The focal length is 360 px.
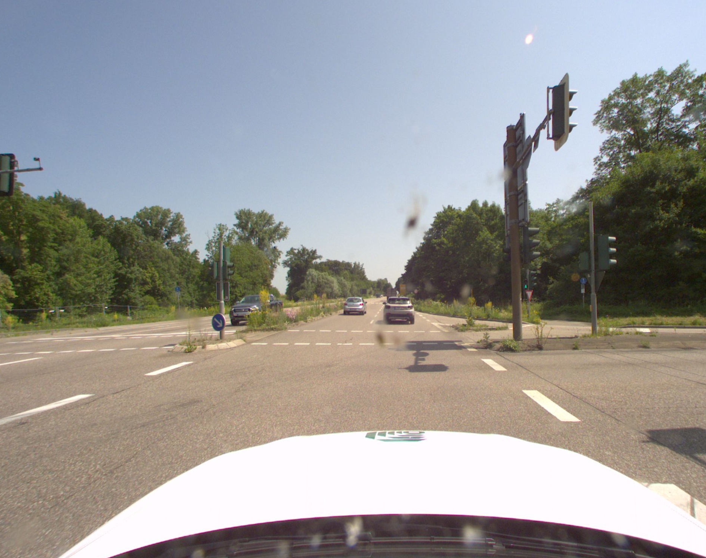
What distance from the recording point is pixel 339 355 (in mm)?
9701

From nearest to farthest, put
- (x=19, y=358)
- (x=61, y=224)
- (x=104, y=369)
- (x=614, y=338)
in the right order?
(x=104, y=369), (x=614, y=338), (x=19, y=358), (x=61, y=224)

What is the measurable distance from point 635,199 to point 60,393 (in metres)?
31.0

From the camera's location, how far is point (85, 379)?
7.89m

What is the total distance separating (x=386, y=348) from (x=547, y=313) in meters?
21.4

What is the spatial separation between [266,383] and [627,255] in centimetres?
2588

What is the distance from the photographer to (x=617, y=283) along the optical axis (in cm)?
2535

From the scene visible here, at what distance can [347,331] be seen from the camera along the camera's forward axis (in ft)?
53.5

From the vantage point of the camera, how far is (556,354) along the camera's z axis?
907cm

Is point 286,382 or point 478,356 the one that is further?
point 478,356

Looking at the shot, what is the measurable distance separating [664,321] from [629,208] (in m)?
9.41

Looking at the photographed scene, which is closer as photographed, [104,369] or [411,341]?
[104,369]

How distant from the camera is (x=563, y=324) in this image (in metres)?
20.1

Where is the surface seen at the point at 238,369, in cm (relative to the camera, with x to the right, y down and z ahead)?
(-246, 197, 825)

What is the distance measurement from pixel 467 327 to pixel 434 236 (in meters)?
40.2

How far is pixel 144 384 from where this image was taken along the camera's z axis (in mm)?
7134

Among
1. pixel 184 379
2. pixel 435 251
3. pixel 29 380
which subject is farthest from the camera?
pixel 435 251

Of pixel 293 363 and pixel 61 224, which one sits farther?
pixel 61 224

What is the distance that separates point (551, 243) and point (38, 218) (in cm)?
6354

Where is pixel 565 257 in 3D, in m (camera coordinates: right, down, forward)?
(21.77, -2.12, 35.08)

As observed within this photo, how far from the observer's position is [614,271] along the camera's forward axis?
79.2 ft

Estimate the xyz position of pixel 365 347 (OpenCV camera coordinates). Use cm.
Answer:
(45, 213, 1144)

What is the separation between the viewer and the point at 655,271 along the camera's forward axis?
21777 millimetres
